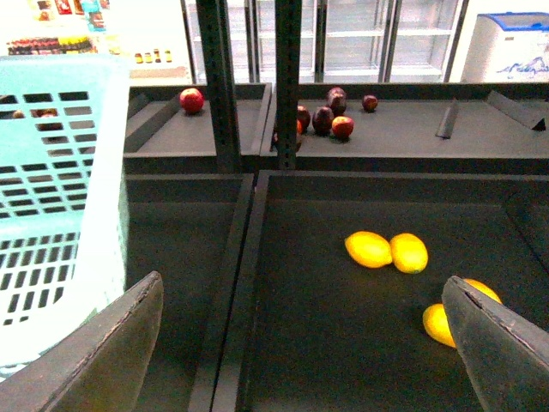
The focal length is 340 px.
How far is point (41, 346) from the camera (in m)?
0.16
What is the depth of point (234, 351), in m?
0.47
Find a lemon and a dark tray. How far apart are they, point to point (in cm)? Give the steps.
Lemon: pixel (411, 252), depth ≈ 64.2 cm
Dark tray: pixel (343, 361), depth ≈ 51.0 cm
Offset in the image plane ≈ 21.3 cm
Depth offset = 64.2 - 51.0 = 13.2 cm
Total distance = sqrt(offset in the image plane^2 + depth offset^2) = sqrt(21.3^2 + 13.2^2) = 25.1 cm
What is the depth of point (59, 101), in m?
0.33
